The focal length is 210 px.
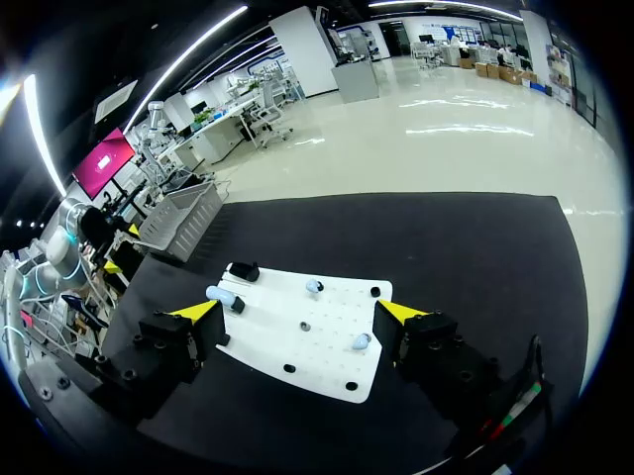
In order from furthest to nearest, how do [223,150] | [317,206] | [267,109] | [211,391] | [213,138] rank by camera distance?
[223,150] → [213,138] → [267,109] → [317,206] → [211,391]

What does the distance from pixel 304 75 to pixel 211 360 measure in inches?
206.26

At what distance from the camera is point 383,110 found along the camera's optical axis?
2.53 metres

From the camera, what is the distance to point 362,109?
9.251 feet

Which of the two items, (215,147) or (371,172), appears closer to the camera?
(371,172)

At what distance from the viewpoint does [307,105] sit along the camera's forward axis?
4128mm

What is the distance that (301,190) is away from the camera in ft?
6.18

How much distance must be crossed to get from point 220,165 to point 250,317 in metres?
3.76

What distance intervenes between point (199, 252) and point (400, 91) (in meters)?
4.07

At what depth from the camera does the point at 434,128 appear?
1.75 metres

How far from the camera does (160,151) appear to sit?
10.521ft

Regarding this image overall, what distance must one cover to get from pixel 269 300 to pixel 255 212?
0.25 meters

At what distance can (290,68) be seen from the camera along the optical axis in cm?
420.6

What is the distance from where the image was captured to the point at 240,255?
405mm

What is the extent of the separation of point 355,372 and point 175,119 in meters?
6.16

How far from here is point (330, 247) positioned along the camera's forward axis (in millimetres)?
333

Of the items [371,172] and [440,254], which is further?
[371,172]

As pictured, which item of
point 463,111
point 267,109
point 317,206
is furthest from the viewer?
point 267,109

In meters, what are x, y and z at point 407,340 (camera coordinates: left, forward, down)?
(-0.041, 0.068, 0.044)

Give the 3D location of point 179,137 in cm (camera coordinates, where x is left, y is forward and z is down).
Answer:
(252.0, 336.7, -189.3)

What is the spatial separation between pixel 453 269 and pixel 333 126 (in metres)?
2.93

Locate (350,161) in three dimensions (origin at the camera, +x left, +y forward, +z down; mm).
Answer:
(-430, 1898, -661)

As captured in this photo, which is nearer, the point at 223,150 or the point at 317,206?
the point at 317,206
